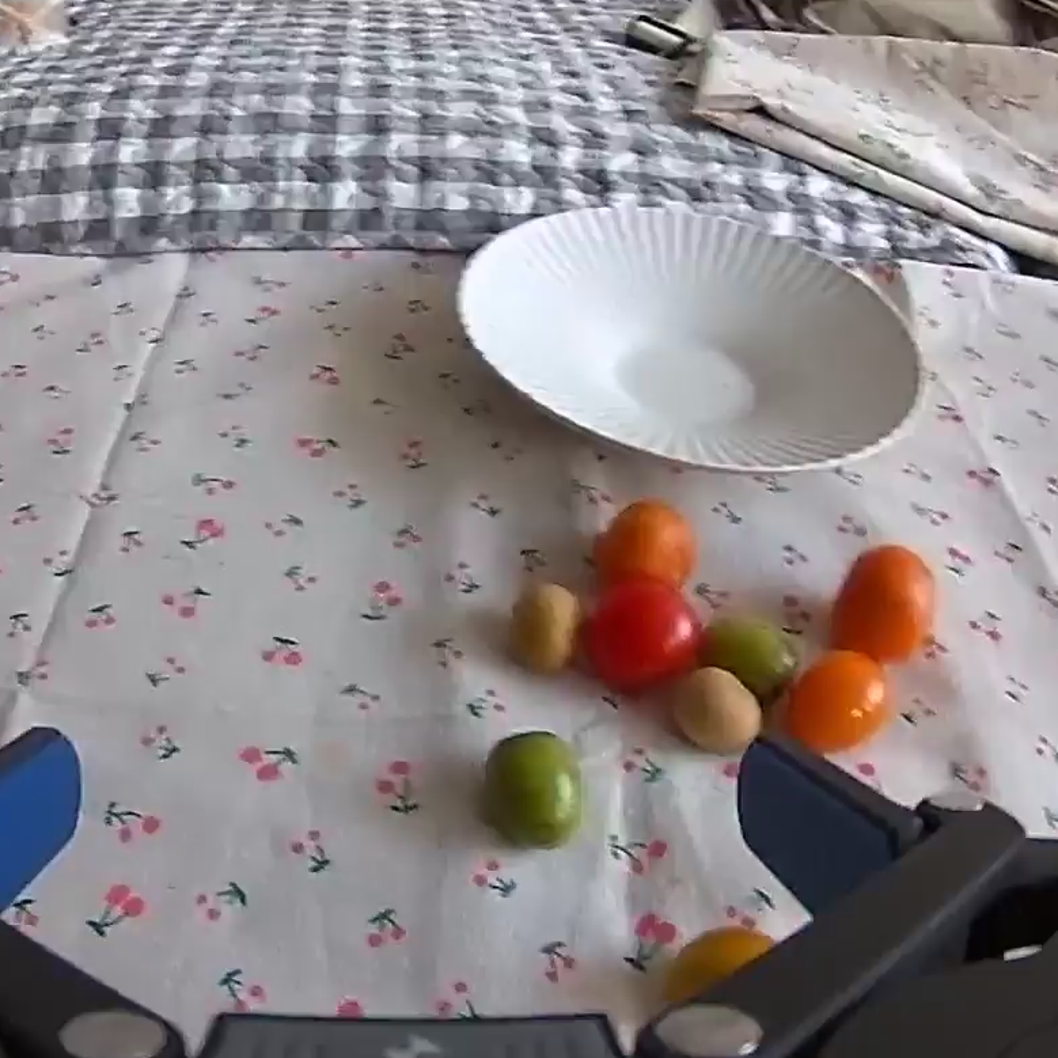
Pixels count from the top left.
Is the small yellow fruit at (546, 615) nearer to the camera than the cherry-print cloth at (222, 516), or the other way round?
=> The small yellow fruit is in front.
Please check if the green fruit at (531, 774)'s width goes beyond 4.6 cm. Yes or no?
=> no
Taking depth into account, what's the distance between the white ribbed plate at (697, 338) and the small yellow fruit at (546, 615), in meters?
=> The distance is about 0.221 m.
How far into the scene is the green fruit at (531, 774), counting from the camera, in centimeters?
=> That's 28.2 cm.
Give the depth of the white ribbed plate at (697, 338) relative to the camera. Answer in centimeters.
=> About 48.8 cm from the camera.
